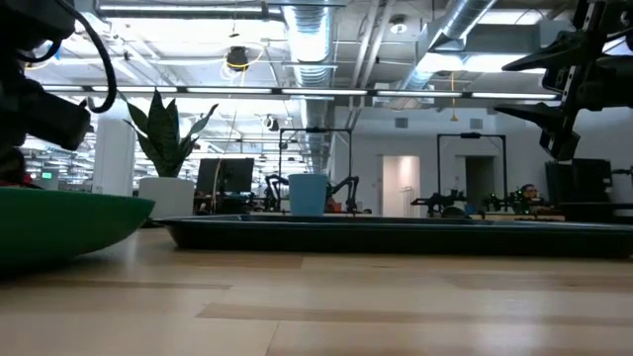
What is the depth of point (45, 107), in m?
0.31
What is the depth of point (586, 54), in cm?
34.4
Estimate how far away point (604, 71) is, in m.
0.35
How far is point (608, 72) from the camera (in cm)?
34.3
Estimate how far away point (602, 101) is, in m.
0.36
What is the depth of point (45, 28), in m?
0.28
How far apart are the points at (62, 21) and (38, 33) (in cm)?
2.6
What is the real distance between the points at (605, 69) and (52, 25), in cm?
54.4
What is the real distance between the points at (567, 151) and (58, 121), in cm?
55.8
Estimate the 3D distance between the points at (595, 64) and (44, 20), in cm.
54.6
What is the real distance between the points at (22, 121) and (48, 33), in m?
0.09
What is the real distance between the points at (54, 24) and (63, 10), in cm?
1.6
